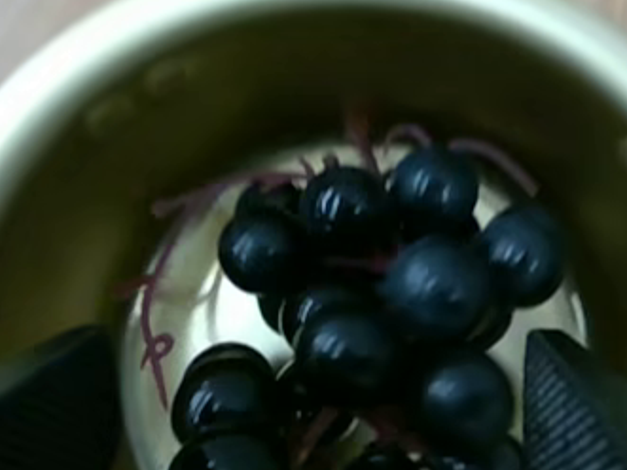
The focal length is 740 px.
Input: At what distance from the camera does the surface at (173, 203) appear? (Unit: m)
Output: 0.193 meters
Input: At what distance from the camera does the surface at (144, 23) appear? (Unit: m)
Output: 0.142 meters
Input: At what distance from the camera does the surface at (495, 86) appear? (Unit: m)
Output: 0.158 meters
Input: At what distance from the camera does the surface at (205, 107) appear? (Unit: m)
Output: 0.169 meters
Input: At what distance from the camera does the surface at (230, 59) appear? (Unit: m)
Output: 0.156 meters
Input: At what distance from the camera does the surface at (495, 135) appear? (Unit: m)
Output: 0.179 meters
